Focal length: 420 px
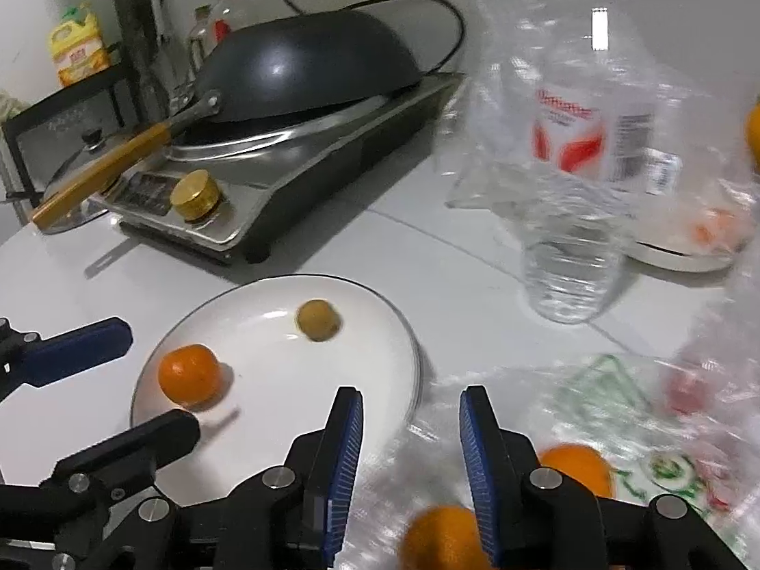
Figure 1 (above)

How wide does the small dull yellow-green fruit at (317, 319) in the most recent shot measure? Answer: That'd be about 29 mm.
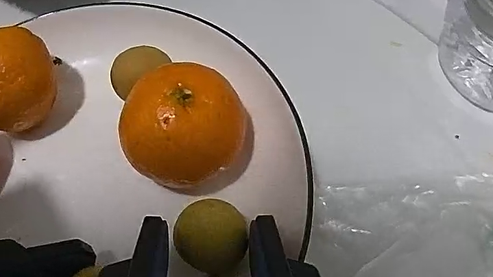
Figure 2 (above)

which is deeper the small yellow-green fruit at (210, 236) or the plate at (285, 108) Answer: The plate is deeper.
